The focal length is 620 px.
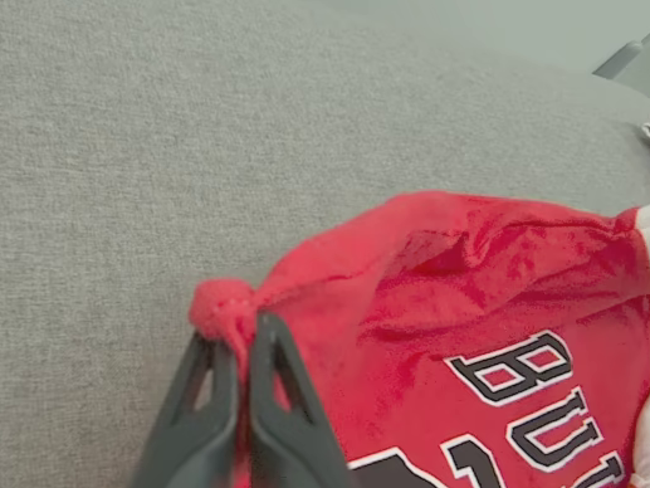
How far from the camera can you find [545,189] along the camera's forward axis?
15.87 inches

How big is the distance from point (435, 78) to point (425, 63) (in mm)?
16

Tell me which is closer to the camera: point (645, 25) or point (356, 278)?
point (356, 278)

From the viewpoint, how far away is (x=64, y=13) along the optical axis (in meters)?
0.28

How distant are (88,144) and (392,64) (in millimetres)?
226

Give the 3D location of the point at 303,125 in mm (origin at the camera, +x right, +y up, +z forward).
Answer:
(-11, 59, 313)

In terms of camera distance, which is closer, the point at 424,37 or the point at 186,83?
the point at 186,83

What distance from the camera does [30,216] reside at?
206mm

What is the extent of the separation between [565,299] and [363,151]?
119 millimetres

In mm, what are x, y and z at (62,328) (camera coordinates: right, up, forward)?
(-86, -28, 191)

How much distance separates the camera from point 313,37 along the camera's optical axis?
37.7 centimetres

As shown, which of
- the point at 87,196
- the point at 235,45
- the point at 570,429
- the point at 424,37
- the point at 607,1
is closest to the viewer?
the point at 87,196

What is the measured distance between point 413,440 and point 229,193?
0.416 ft

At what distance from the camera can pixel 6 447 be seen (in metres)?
0.16

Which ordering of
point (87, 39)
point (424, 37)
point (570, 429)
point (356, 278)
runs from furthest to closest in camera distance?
point (424, 37)
point (570, 429)
point (87, 39)
point (356, 278)

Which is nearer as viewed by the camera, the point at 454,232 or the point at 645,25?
the point at 454,232

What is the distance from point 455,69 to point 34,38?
29.0 cm

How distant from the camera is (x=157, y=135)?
0.847 ft

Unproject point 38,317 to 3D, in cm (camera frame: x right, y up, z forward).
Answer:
(-9.3, -2.4, 18.8)

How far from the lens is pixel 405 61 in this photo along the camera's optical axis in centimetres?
41.8

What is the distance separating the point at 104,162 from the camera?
0.24m

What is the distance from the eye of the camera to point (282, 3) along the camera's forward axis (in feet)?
1.26

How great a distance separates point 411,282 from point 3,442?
163 mm
